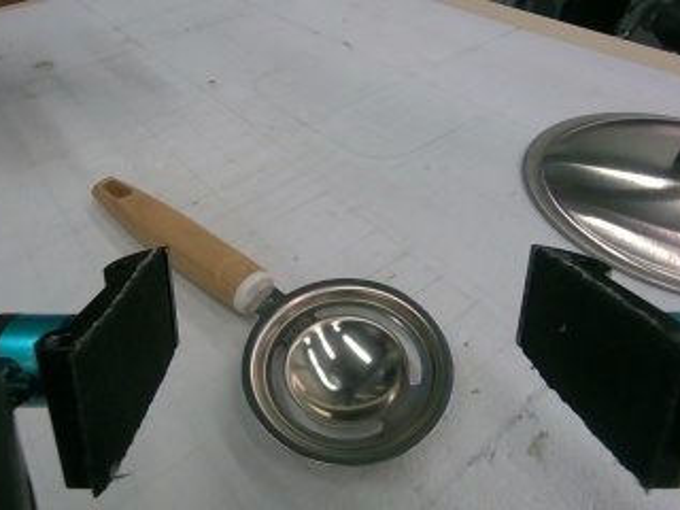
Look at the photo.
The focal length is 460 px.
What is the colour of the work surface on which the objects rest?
The work surface is white.

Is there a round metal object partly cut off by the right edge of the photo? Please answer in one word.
Yes

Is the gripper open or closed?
It is open.

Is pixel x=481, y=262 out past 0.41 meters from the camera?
no

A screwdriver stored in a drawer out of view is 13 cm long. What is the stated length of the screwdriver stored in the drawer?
The screwdriver is stated to be 13 cm long.

